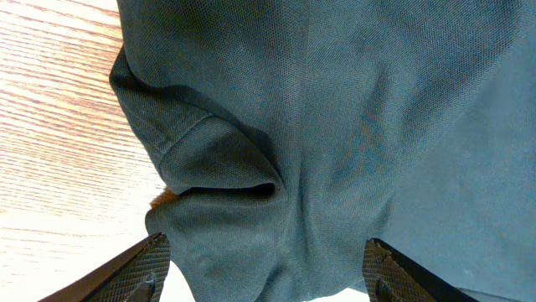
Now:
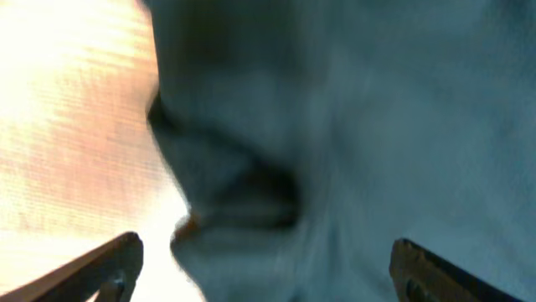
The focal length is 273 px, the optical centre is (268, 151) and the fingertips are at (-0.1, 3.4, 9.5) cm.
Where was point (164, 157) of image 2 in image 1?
[134, 131]
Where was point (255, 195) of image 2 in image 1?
[229, 168]
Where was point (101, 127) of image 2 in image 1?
[66, 99]
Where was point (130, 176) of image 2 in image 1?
[99, 153]
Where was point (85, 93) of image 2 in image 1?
[47, 62]
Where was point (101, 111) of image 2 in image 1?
[65, 82]
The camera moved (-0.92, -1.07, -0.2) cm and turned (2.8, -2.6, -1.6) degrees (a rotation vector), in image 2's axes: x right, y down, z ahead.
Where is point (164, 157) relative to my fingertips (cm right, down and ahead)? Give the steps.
Match in image 1: (134, 131)
Lens distortion: small
With the camera's turn undone = (134, 131) rotated by (-2.8, 2.6, 1.6) degrees = (150, 141)
Parallax in y = 141 - 157 = -16 px
Pixels from centre = 141 - 151 = -10 px
Depth = (focal length * move down - pixels from centre * move ahead) / parallax = (273 * (-1.07) - (-10) * (-0.2)) / (-16) = (-292.11 - 2) / (-16) = -294.11 / (-16) = 18.4 cm
Right of the camera = (x - centre x) * depth / focal length = (164 - 268) * 18.4 / 273 = -7.0 cm
Down from the camera = (y - centre y) * depth / focal length = (157 - 151) * 18.4 / 273 = 0.4 cm
Offset = (right, down, depth) - fingertips = (-7.0, 0.4, 18.4) - (-0.1, 3.4, 9.5) = (-6.9, -3.0, 8.9) cm
Between the fingers? no
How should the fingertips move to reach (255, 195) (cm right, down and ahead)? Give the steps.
Match in image 1: (229, 168)
Lens distortion: small
With the camera's turn undone = (229, 168) rotated by (-2.8, 2.6, 1.6) degrees = (241, 180)
Parallax in y = 180 - 195 = -15 px
Pixels from centre = 180 - 151 = 29 px
Depth = (focal length * move down - pixels from centre * move ahead) / parallax = (273 * (-1.07) - 29 * (-0.2)) / (-15) = (-292.11 - (-5.8)) / (-15) = -286.31 / (-15) = 19.1 cm
Right of the camera = (x - centre x) * depth / focal length = (255 - 268) * 19.1 / 273 = -0.9 cm
Down from the camera = (y - centre y) * depth / focal length = (195 - 151) * 19.1 / 273 = 3.1 cm
Offset = (right, down, depth) - fingertips = (-0.9, 3.1, 19.1) - (-0.1, 3.4, 9.5) = (-0.8, -0.3, 9.6) cm
Between the fingers? no
